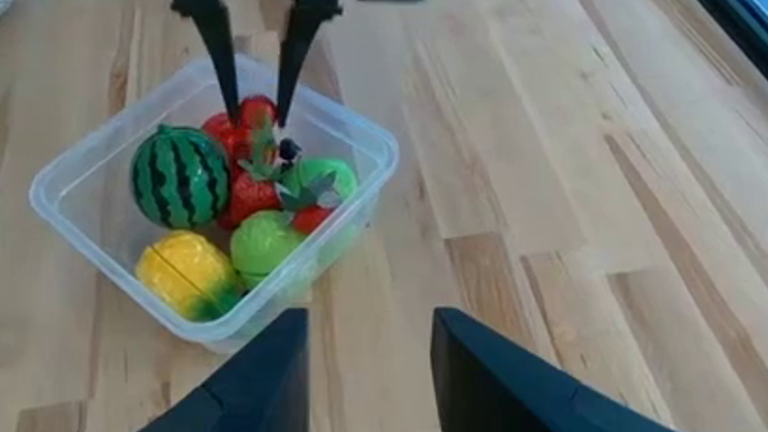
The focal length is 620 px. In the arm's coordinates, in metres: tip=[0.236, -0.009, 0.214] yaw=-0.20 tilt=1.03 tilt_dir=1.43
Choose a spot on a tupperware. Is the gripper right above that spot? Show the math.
Tupperware: at (87, 200)
Where the gripper would land: below the picture
Error right in the picture ≈ -0.185 m
Error up in the picture ≈ 0.214 m
Picture right, in the arm's axes = (cos(yaw), sin(yaw)) = (cos(-0.20), sin(-0.20)) = (0.980, -0.199)
Picture up, in the arm's axes = (-sin(yaw), cos(yaw)) = (0.199, 0.980)
Move = error right * picture right + error up * picture up = -0.185 * (0.980, -0.199) + 0.214 * (0.199, 0.980) = (-0.139, 0.247) m
Goal = tip + move = (0.236, -0.009) + (-0.139, 0.247) = (0.097, 0.238) m
Distance to move = sqrt((-0.139)^2 + 0.247^2) = 0.283 m
Lined up (within 0.02 m)? 0.283 >= 0.02, so no
